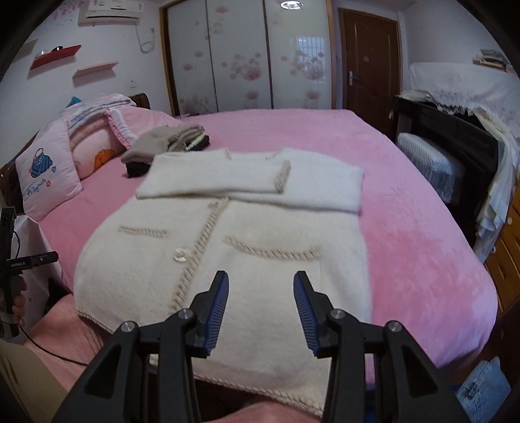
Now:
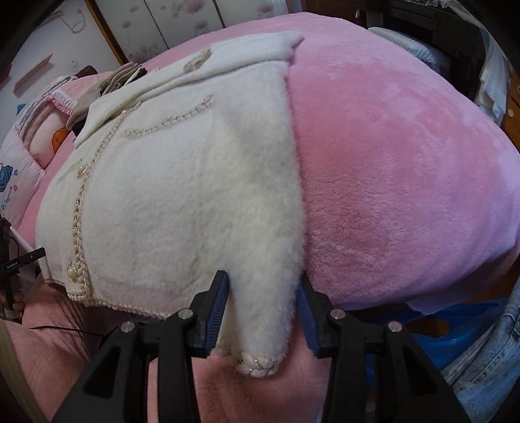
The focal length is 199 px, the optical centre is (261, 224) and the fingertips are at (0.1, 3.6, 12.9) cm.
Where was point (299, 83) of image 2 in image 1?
[370, 251]
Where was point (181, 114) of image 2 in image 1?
[290, 251]
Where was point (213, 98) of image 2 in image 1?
[319, 251]
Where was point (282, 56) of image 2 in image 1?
[357, 209]
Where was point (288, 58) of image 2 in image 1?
[359, 209]
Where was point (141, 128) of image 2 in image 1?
[247, 243]
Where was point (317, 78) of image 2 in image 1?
[380, 247]
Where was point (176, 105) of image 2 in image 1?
[281, 235]
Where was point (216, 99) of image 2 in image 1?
[321, 253]
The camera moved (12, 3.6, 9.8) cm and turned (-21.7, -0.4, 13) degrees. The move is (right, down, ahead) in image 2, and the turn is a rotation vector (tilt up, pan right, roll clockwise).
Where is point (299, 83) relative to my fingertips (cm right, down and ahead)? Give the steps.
Match in image 1: (370, 251)
Lens distortion: too large to triangulate
Estimated depth ~ 14.6 cm
Right of the camera ~ 3.4 cm
Down from the camera ~ -12.8 cm
From the fingertips = (right, down, depth) - fingertips = (3.4, -12.8, 14.6) - (0.1, 3.6, 12.9) = (3.3, -16.4, 1.7) cm
Between the fingers? no
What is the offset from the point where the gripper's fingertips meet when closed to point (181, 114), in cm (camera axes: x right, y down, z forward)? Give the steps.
Match in image 1: (290, 251)
Lens distortion: too large to triangulate
Estimated depth ~ 16.5 cm
Right of the camera ~ -8.0 cm
Down from the camera ~ -11.0 cm
From the fingertips = (right, down, depth) - fingertips = (-8.0, -11.0, 16.5) - (0.1, 3.6, 12.9) = (-8.1, -14.6, 3.6) cm
Between the fingers? no
